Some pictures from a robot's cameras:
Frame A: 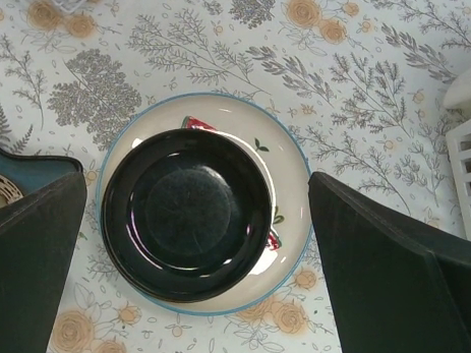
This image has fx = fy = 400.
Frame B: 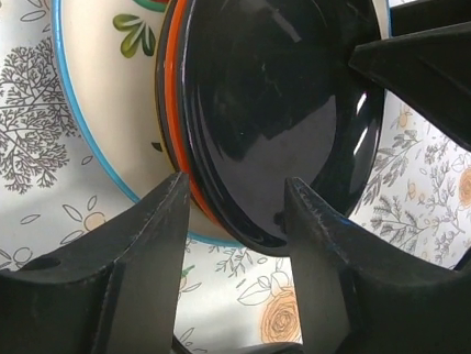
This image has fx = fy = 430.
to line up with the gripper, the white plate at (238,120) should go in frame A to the left.
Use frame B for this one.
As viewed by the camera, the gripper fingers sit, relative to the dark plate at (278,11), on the left.
